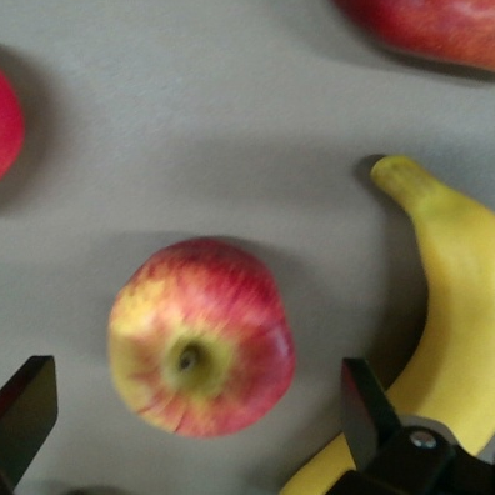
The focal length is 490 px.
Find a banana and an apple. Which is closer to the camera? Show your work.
Banana: at (463, 376), depth ≈ 19.3 cm
Apple: at (201, 346), depth ≈ 17.0 cm
Compare the depths: 17.0 < 19.3
Closer: apple
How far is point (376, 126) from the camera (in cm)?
21.7
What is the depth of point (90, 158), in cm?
22.3
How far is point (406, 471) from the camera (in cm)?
9.4
